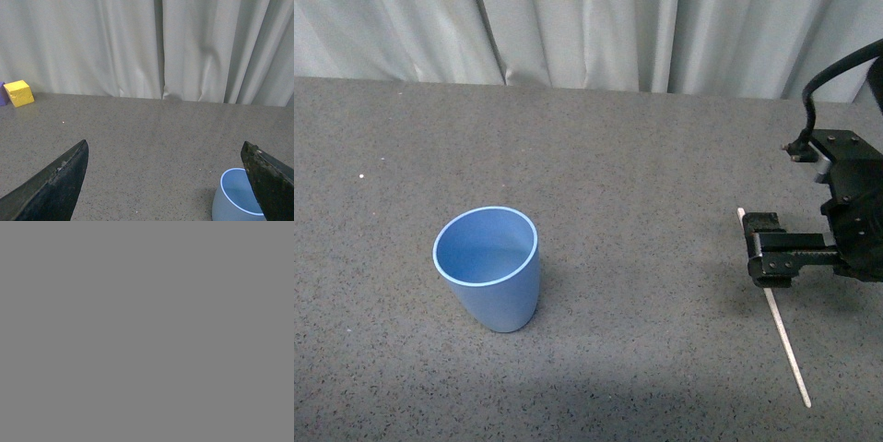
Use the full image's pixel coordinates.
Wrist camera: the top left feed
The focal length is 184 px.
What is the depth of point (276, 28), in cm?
55.0
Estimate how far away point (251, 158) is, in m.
0.088
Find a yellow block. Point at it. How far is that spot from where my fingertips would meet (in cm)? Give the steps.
Where the fingertips would meet: at (162, 152), depth ≈ 10.2 cm
Yellow block: at (18, 92), depth ≈ 58.4 cm
Ahead = object depth − fingertip depth = 58.4 − 10.2 = 48.2 cm
Right of the fingertips ≈ -42.1 cm
Down from the fingertips ≈ -8.8 cm
Distance = √(ahead² + right² + down²) = √(48.2² + (-42.1)² + (-8.8)²) = 64.6 cm
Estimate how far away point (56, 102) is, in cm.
64.7
